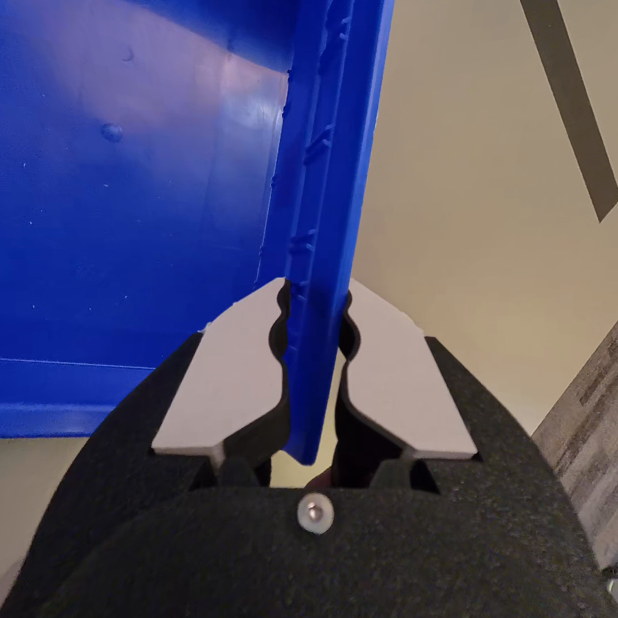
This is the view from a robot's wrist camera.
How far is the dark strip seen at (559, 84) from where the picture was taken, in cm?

About 28.5 cm.

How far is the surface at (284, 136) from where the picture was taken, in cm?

About 18.2 cm.

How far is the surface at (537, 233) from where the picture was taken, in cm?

About 29.3 cm.

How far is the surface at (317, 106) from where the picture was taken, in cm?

About 14.6 cm.

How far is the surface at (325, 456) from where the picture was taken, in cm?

About 23.3 cm.

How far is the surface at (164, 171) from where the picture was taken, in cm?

About 17.2 cm.

